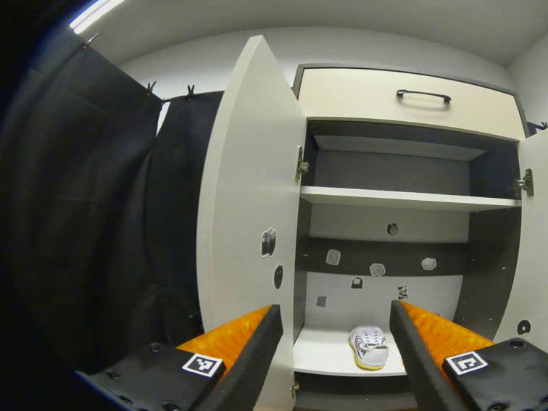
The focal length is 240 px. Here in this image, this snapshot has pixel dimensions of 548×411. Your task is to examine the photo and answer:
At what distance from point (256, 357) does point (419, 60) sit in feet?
7.185

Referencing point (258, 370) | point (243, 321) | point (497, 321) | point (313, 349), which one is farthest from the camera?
point (313, 349)

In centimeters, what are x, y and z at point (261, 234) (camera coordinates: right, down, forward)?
(-1.5, 3.6, 25.6)

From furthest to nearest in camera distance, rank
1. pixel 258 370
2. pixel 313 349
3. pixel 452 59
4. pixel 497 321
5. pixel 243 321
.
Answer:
pixel 452 59
pixel 313 349
pixel 497 321
pixel 243 321
pixel 258 370

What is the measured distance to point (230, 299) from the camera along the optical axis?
0.611 feet

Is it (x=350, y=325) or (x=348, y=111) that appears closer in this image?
(x=348, y=111)

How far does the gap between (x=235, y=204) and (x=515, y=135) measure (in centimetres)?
54.5

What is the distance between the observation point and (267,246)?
0.277 meters

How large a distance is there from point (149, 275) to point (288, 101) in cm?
99.2

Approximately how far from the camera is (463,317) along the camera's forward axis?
1.344 feet

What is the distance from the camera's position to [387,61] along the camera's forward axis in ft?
4.422

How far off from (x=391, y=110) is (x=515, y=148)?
0.317 metres

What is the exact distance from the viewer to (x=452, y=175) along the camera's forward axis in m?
0.501

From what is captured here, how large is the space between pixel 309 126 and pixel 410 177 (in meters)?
0.333

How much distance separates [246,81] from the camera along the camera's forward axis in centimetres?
18.4

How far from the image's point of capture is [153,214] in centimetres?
96.3

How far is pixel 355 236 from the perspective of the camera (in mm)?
578

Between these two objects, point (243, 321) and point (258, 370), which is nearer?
point (258, 370)

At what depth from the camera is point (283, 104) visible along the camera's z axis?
0.281 metres

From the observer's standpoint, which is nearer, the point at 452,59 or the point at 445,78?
the point at 445,78

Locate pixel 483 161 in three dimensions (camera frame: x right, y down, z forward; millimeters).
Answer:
(538, -135, 413)

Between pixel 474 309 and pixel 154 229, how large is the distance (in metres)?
1.214

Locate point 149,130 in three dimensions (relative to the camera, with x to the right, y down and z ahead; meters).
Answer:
(-0.642, -0.400, 0.980)
